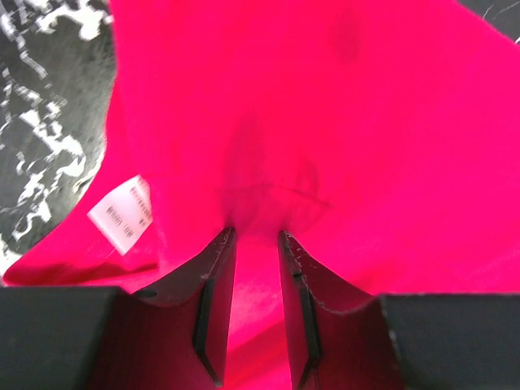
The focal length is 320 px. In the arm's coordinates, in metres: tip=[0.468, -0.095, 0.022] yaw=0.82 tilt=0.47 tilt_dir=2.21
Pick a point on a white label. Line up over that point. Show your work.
White label: at (122, 214)
Going straight down, the gripper lands at: (256, 237)
Gap right in the image ≈ -0.059 m
Gap up in the image ≈ 0.016 m
Image right, in the arm's axes = (cos(yaw), sin(yaw)) = (cos(0.82), sin(0.82)) = (0.682, 0.731)
Image up, in the arm's axes = (-sin(yaw), cos(yaw)) = (-0.731, 0.682)
Move = gap right * image right + gap up * image up = -0.059 * (0.682, 0.731) + 0.016 * (-0.731, 0.682) = (-0.052, -0.032) m
New position = tip + move = (0.468, -0.095) + (-0.052, -0.032) = (0.416, -0.127) m
Distance to move = sqrt((-0.052)^2 + (-0.032)^2) = 0.061 m
Already lined up (within 0.02 m)? 0.061 >= 0.02, so no
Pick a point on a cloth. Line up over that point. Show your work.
Cloth: at (353, 125)
Going straight down, the gripper lands at: (256, 237)
Gap right in the image ≈ 0.040 m
Gap up in the image ≈ 0.052 m
Image right, in the arm's axes = (cos(yaw), sin(yaw)) = (cos(0.82), sin(0.82)) = (0.682, 0.731)
Image up, in the arm's axes = (-sin(yaw), cos(yaw)) = (-0.731, 0.682)
Move = gap right * image right + gap up * image up = 0.040 * (0.682, 0.731) + 0.052 * (-0.731, 0.682) = (-0.011, 0.065) m
New position = tip + move = (0.468, -0.095) + (-0.011, 0.065) = (0.457, -0.030) m
Distance to move = sqrt((-0.011)^2 + 0.065^2) = 0.066 m
Already lined up (within 0.02 m)? 0.066 >= 0.02, so no
